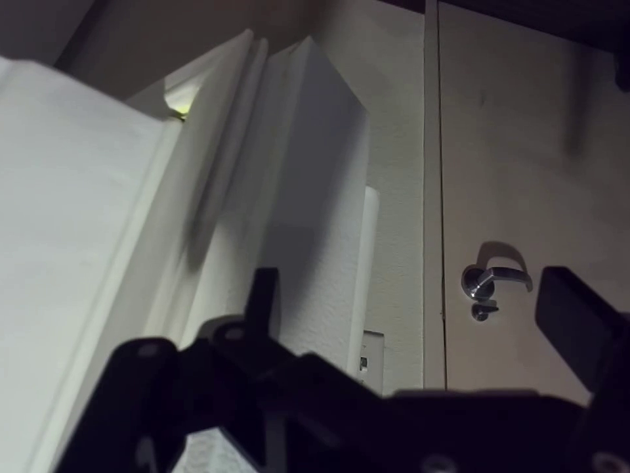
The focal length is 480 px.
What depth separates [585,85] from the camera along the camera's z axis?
1.45m

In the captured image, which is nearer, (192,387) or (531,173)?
(192,387)

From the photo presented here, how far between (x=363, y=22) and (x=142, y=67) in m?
0.63

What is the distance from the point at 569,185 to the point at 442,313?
1.846ft

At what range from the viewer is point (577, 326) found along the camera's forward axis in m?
0.14

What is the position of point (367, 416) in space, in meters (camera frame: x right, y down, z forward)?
(0.009, 0.031, 0.082)

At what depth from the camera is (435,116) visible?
1229 millimetres

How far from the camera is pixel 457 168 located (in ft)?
3.79

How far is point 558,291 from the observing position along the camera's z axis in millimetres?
148

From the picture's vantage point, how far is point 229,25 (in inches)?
46.91

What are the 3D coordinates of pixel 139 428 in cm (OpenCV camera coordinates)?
(-3.1, 3.4, 8.6)

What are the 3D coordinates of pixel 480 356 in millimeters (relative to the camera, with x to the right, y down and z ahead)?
(321, 232, 926)

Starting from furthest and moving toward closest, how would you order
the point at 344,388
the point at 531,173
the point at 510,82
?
the point at 510,82 > the point at 531,173 > the point at 344,388

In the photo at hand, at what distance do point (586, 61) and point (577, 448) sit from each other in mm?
1752

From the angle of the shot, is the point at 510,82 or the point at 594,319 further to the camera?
the point at 510,82

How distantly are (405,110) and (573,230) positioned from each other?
19.71 inches

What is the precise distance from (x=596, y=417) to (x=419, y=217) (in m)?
0.99

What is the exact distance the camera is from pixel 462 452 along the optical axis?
0.08m

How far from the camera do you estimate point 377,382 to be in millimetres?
833

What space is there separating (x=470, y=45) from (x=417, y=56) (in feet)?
0.67

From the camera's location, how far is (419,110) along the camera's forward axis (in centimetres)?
122.4

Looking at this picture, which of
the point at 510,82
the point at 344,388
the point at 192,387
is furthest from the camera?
the point at 510,82

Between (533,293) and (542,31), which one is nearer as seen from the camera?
(533,293)
